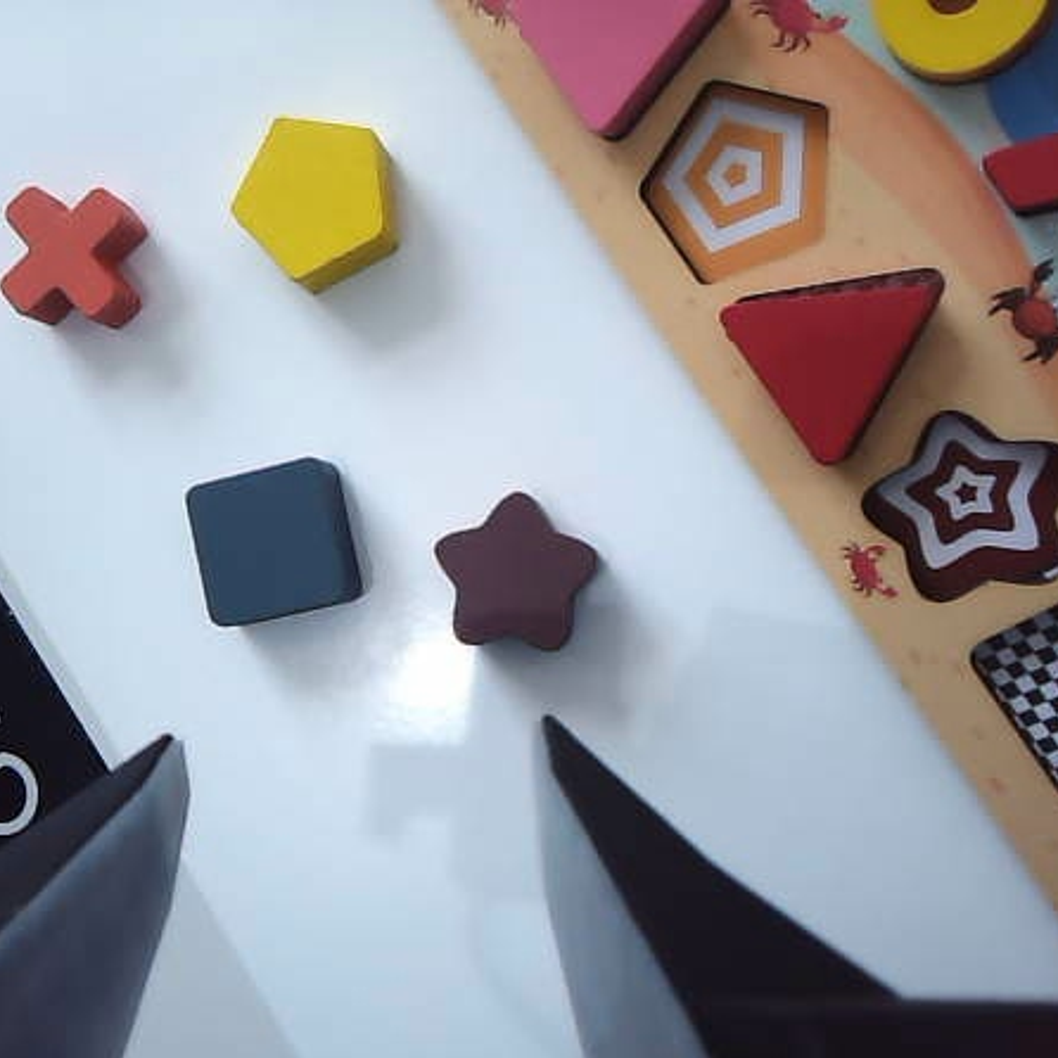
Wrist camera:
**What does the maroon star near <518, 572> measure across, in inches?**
1.3 inches

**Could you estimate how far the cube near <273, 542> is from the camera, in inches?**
9.5 inches

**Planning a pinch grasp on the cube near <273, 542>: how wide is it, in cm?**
3.6 centimeters

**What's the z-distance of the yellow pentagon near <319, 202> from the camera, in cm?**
24.1 centimeters

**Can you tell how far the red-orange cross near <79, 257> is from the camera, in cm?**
25.3 centimeters

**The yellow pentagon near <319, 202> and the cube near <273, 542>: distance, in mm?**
76 millimeters

